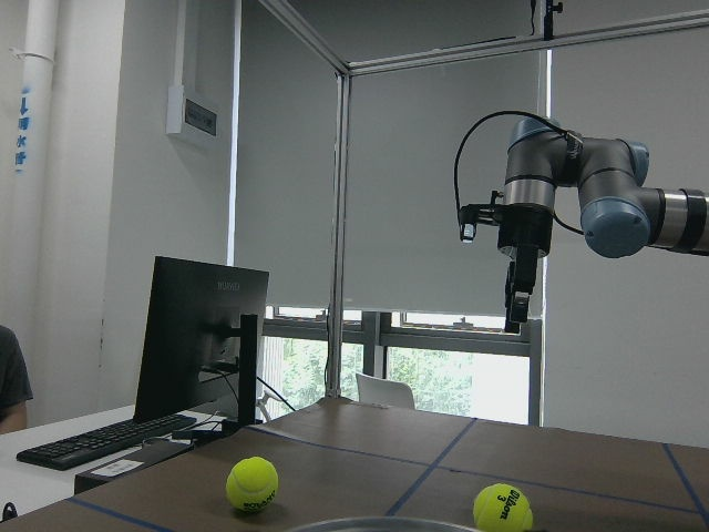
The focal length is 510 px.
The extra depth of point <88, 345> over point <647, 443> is one hundred fourteen centimetres.
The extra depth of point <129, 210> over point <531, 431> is one hundred eighteen centimetres.
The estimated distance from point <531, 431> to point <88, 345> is one hundred eighty-eight centimetres.
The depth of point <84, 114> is two hundred thirty-two centimetres.
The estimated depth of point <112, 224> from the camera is two hundred twenty-five centimetres.
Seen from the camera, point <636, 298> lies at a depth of two hundred fifteen centimetres.
